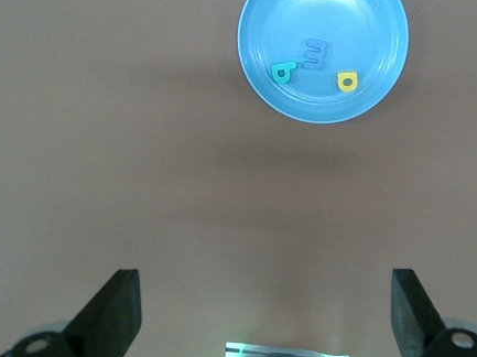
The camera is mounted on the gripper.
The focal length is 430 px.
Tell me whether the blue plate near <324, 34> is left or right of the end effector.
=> right
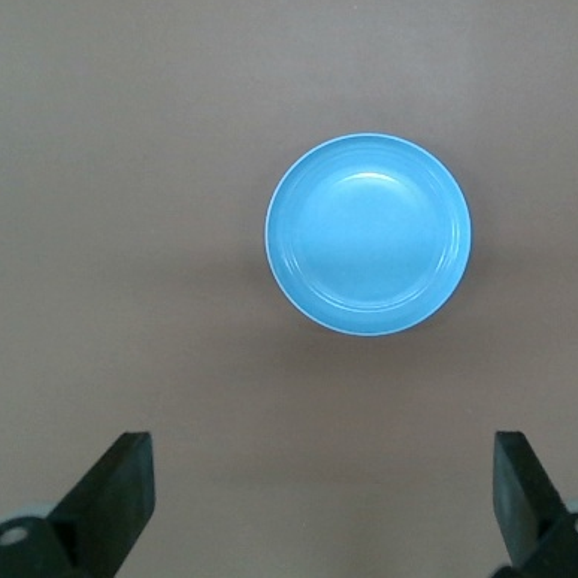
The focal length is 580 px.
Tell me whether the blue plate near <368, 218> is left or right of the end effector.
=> right
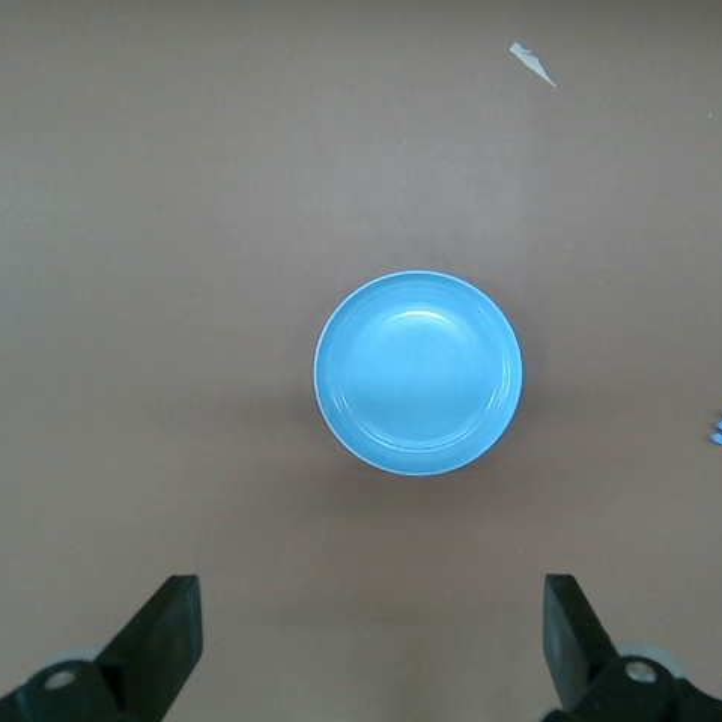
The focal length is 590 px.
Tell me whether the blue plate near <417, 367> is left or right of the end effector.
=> right
